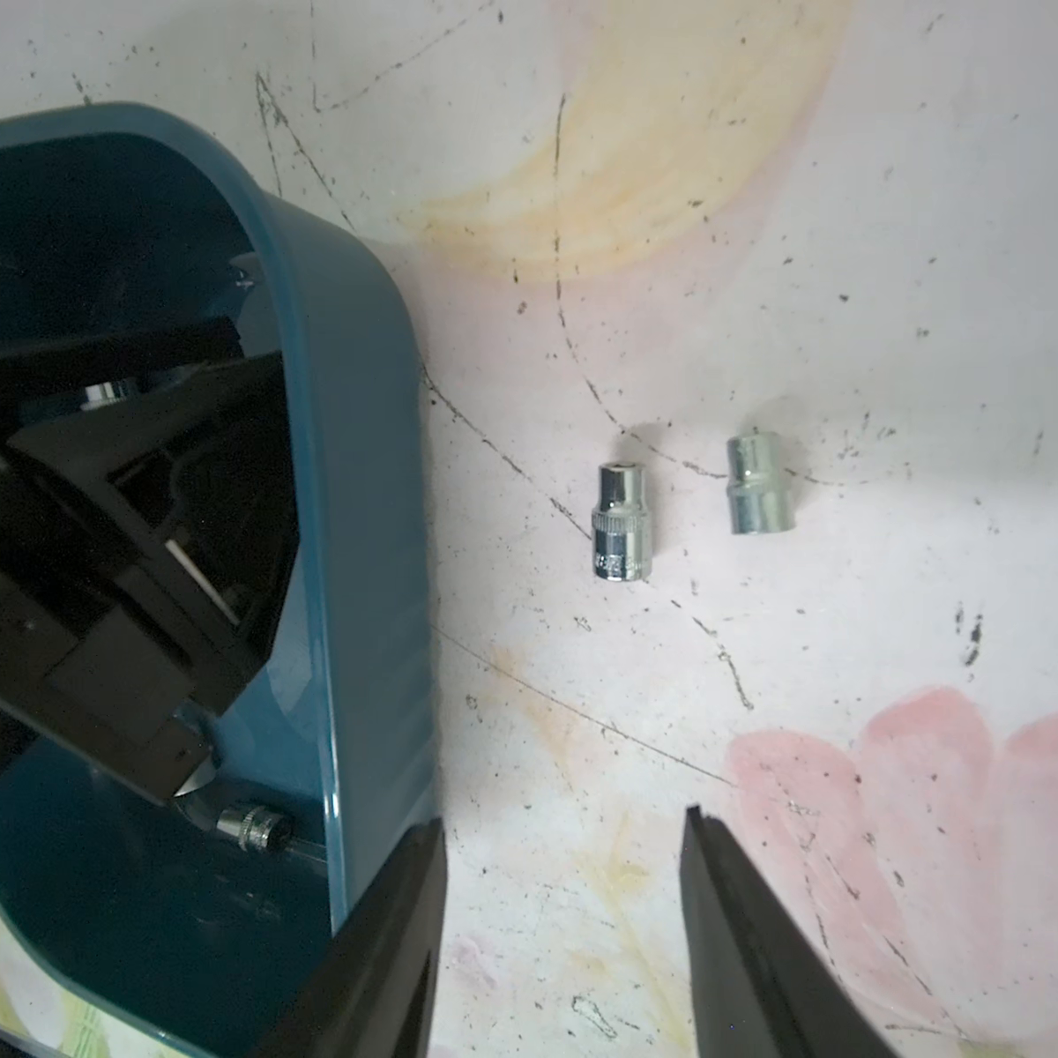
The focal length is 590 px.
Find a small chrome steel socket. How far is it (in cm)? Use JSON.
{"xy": [621, 519], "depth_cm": 15.8}
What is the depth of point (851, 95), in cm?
13.6
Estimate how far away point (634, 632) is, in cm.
17.9
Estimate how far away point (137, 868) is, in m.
0.24
